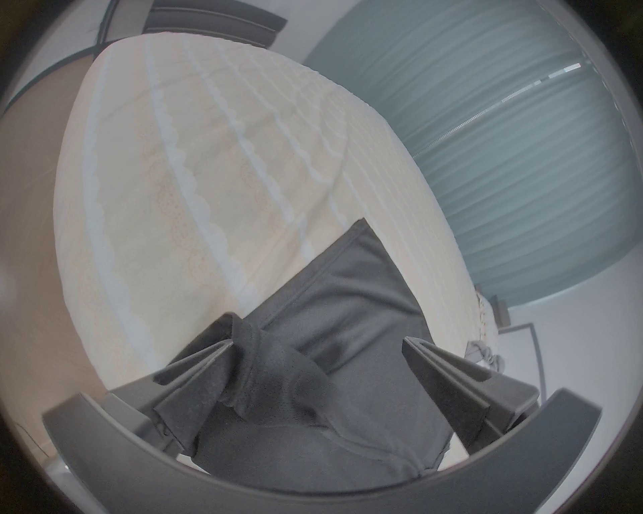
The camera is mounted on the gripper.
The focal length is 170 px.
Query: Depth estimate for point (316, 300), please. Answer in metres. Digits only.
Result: 0.15
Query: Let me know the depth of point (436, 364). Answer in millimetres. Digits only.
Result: 63
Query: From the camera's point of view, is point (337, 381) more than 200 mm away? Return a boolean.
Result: False
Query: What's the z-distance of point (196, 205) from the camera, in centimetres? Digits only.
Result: 12
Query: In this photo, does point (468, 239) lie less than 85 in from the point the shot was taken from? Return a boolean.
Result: True
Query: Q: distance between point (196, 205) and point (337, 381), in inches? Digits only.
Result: 7
